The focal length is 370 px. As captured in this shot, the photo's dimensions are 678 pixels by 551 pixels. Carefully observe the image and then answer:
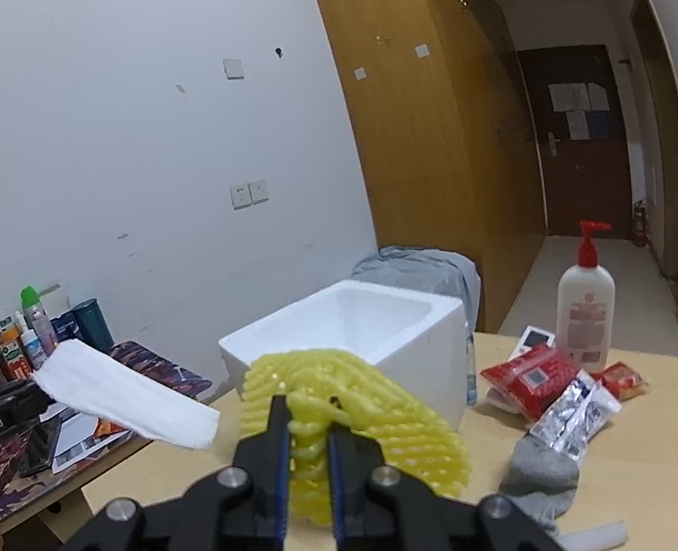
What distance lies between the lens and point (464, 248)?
1.703m

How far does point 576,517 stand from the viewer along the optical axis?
21.6cm

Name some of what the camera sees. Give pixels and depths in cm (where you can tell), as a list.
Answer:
- lotion bottle [585, 303]: 37.0 cm
- yellow foam net [354, 419]
- white foam strip [598, 539]
- grey sock [542, 482]: 24.8 cm

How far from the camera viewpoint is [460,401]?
0.342 metres

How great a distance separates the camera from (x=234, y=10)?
122.4cm

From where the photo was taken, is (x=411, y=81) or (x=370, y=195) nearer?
(x=411, y=81)

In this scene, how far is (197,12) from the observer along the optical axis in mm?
1100

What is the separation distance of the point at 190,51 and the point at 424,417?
57.41 inches

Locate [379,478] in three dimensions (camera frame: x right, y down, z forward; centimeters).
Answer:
(0.9, 4.3, 6.9)

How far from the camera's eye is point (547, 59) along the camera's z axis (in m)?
2.855

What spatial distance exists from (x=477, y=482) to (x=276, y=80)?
5.232ft

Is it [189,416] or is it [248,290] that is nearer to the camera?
[189,416]

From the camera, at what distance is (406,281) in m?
1.564

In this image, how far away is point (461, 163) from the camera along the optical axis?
1.557m

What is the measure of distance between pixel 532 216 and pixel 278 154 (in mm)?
2337

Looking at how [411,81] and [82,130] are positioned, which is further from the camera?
[411,81]

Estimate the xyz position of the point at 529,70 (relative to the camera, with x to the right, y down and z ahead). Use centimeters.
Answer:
(203.6, -220.5, 303.6)

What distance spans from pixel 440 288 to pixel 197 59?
132.6 centimetres
